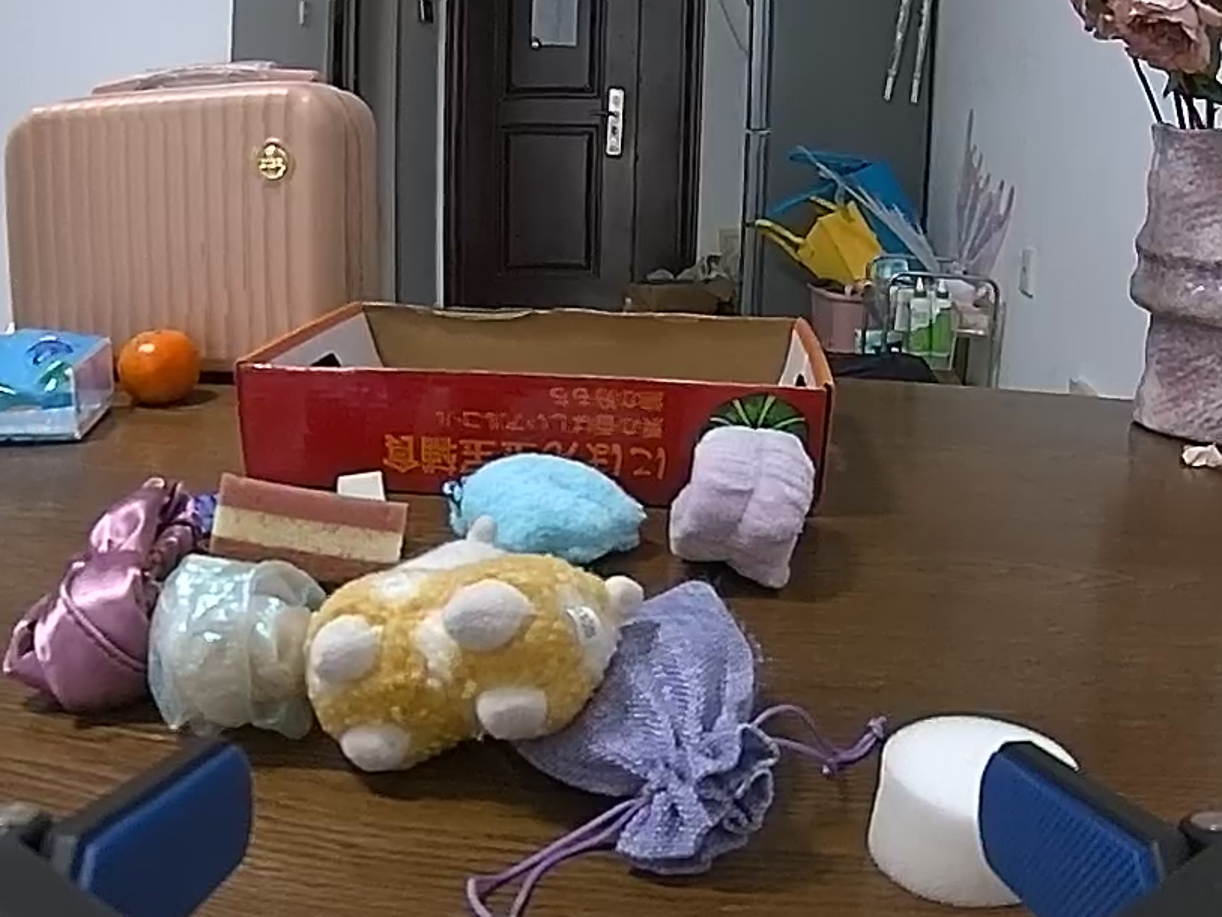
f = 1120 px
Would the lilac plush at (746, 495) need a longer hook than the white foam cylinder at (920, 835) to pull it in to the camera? yes
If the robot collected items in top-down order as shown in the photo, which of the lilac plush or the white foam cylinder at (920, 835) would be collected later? the white foam cylinder
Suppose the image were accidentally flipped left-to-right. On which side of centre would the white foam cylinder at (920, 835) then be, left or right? left
